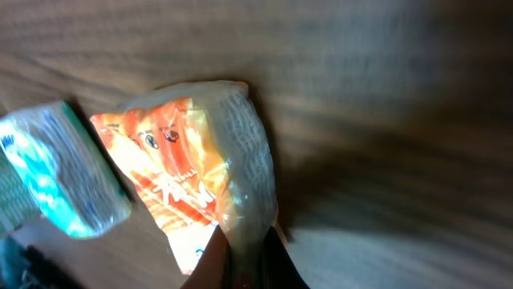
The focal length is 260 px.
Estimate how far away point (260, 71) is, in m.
0.074
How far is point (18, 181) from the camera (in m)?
0.155
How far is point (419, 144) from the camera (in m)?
0.062
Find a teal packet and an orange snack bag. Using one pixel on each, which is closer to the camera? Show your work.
Teal packet: pixel (54, 156), depth ~ 12.7 cm
Orange snack bag: pixel (184, 140), depth ~ 6.8 cm
Comparison: 6.8 < 12.7
Answer: orange snack bag
